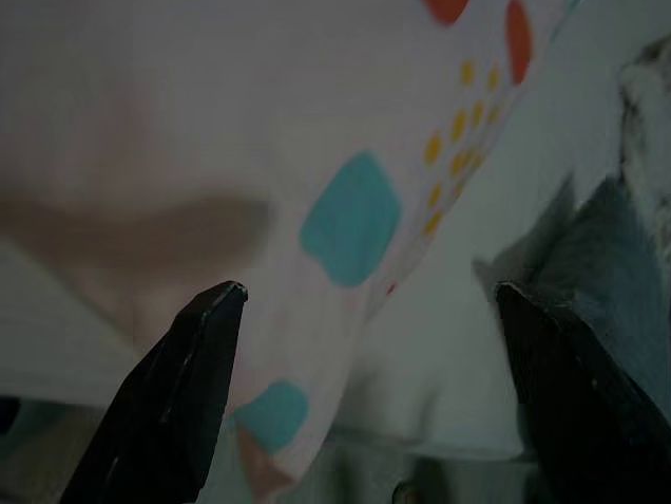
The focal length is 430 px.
What distance separates pixel [169, 42] from pixel [444, 98] in mm?
Answer:
around 123 millimeters
does the camera sit more than 300 millimeters from pixel [169, 42]
Yes or no?
Answer:
no
Give me the range from the camera to pixel [396, 376]. (in mm)
Answer:
around 369 millimeters
